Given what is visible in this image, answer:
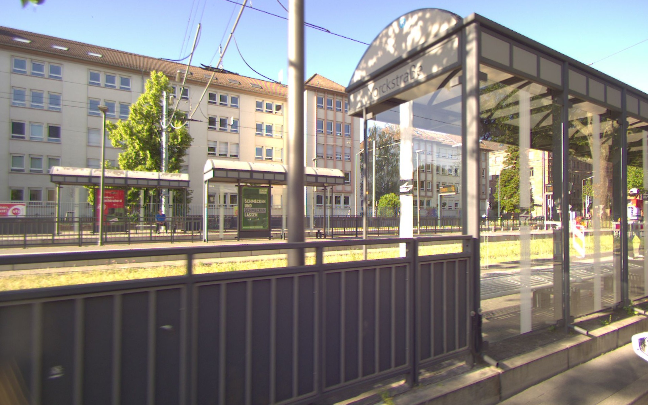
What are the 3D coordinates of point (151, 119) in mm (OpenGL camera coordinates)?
(-17211, 8018, -32647)

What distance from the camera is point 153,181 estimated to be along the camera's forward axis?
53.2 ft

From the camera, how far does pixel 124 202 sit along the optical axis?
55.9 ft

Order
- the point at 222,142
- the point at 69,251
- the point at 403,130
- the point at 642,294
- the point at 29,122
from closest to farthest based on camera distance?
the point at 403,130 < the point at 642,294 < the point at 69,251 < the point at 29,122 < the point at 222,142

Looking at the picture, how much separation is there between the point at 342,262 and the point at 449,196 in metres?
61.4

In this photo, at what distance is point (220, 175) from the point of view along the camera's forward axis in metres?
11.8

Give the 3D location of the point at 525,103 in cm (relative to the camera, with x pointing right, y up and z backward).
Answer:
(181, 88, -302)

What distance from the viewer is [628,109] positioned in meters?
4.20

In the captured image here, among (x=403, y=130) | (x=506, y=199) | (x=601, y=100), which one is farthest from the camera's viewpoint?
(x=506, y=199)

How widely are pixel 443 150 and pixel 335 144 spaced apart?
29076mm

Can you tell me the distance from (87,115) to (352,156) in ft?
105

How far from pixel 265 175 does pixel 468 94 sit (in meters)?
10.7

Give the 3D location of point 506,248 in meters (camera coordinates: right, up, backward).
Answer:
(6.84, -1.59, -12.66)

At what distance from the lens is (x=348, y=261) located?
9.59m

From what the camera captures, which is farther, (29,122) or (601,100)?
(29,122)

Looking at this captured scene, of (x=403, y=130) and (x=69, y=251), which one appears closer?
(x=403, y=130)

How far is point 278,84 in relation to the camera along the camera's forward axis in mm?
1968

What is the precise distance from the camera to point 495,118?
537 centimetres

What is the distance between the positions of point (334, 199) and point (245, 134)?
16701 mm

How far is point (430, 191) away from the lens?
6141cm

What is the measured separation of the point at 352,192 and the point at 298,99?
149 feet

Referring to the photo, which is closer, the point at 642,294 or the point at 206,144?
the point at 642,294

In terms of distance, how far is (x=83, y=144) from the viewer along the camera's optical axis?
120 ft
